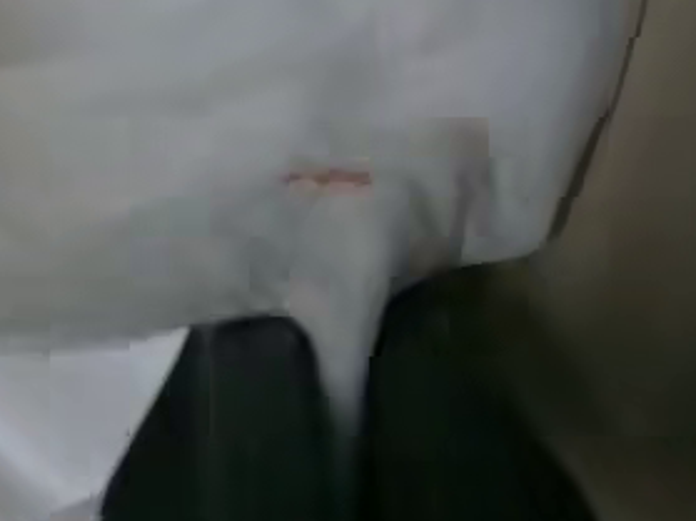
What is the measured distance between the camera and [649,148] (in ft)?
0.282

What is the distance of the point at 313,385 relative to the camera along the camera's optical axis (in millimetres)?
72

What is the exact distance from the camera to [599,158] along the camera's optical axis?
86mm

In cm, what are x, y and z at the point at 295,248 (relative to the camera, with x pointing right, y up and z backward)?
(-0.5, 0.1, -9.2)

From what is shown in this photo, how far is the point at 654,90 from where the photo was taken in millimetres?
85

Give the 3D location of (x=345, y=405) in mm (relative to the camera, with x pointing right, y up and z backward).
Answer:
(0, -11, -73)

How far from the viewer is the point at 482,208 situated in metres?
0.088

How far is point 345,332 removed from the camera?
0.257 ft

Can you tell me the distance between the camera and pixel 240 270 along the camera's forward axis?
96mm

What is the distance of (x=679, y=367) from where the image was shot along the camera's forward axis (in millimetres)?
87

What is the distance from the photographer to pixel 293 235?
9.3 centimetres
